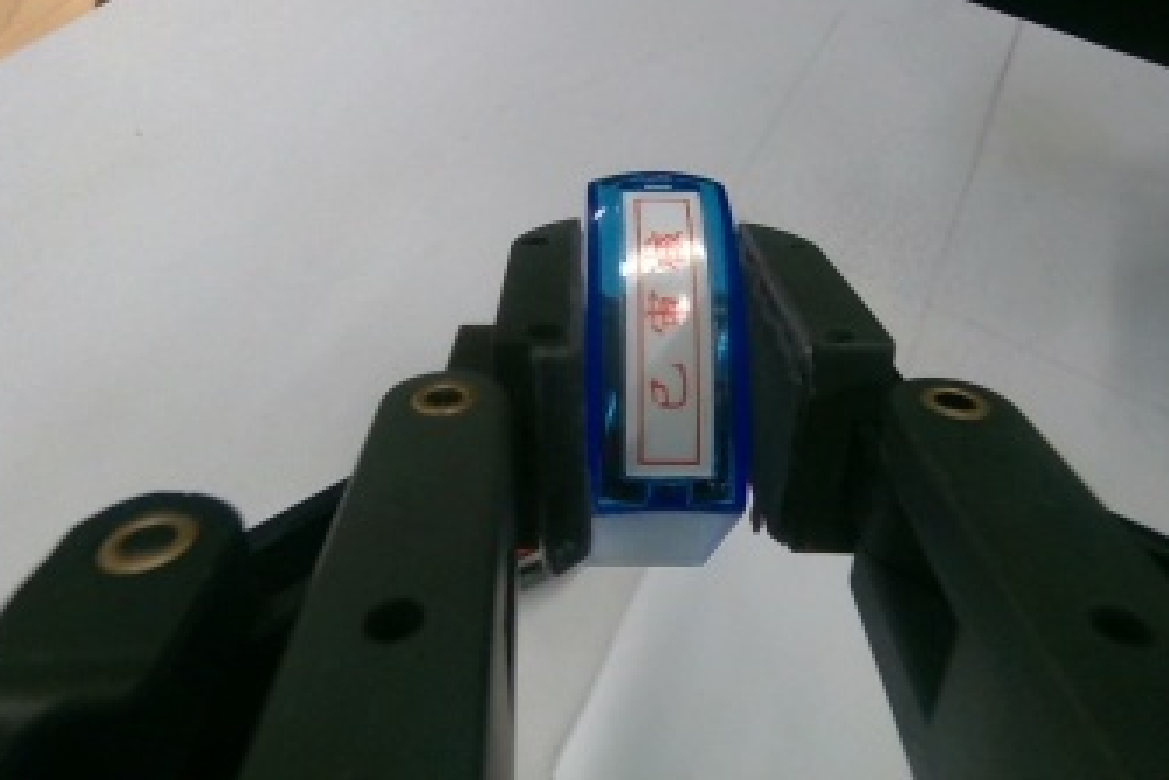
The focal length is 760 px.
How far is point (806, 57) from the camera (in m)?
0.389
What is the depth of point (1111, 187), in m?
0.359
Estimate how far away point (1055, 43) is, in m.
0.424
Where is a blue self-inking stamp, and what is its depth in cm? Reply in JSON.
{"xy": [663, 306], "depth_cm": 9.5}
